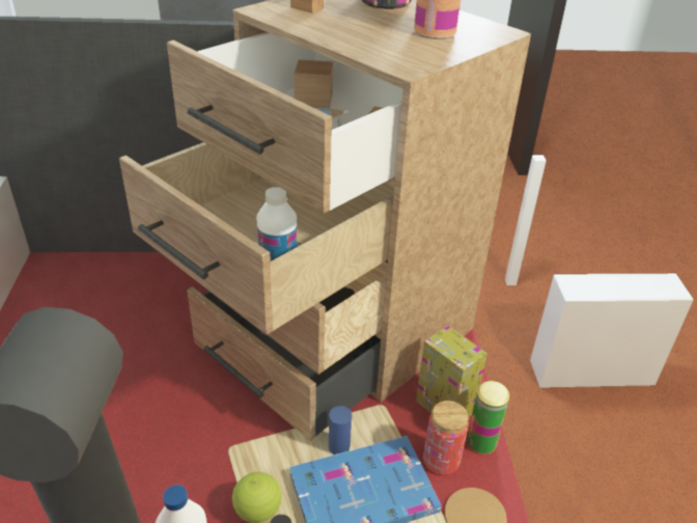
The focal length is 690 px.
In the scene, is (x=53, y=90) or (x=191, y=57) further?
(x=53, y=90)

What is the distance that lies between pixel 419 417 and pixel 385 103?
564mm

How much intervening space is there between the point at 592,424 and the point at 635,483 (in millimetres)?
247

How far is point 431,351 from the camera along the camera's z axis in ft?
3.884

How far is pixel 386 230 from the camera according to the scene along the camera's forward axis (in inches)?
41.63

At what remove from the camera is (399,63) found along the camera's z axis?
94.7cm

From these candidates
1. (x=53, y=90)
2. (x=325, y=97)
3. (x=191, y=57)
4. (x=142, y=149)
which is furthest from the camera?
(x=142, y=149)

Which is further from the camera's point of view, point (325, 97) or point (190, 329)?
point (190, 329)

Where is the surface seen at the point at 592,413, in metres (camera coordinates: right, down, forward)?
(0.878, 0.546, 2.453)

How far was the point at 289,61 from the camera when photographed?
1.196 meters

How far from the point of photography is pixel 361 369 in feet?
3.960

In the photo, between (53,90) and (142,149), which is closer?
(53,90)

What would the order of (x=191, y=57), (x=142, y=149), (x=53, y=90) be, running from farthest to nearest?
1. (x=142, y=149)
2. (x=53, y=90)
3. (x=191, y=57)

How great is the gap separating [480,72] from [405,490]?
66.3 cm

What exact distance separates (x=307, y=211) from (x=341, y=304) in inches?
8.17

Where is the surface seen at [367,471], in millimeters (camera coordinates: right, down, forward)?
(32, 346, 1134)

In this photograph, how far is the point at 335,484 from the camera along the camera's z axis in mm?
1114

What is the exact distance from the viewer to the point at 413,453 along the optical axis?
1.165 meters

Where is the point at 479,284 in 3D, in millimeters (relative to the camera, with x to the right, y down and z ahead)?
(261, 47, 1364)

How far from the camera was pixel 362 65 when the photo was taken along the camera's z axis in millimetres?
946

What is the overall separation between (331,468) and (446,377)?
24.7cm

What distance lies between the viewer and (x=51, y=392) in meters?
0.510

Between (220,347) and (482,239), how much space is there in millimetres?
528
